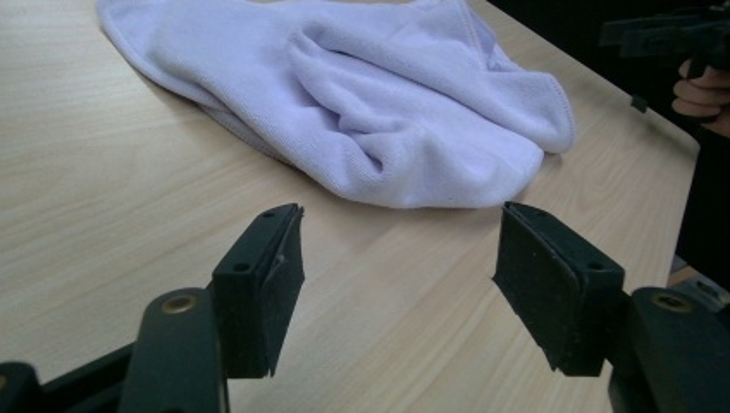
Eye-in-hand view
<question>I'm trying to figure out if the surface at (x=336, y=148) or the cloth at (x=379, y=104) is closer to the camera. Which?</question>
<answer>The surface at (x=336, y=148) is in front.</answer>
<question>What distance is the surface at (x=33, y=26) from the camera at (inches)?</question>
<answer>Around 8.6 in.</answer>
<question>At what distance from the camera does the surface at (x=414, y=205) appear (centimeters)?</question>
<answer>It's about 21.9 cm away.</answer>
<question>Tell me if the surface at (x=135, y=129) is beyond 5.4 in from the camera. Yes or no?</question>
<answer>Yes</answer>
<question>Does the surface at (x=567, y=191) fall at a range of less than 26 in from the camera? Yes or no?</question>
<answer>Yes</answer>
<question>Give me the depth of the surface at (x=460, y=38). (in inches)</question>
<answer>13.3 in from the camera.</answer>
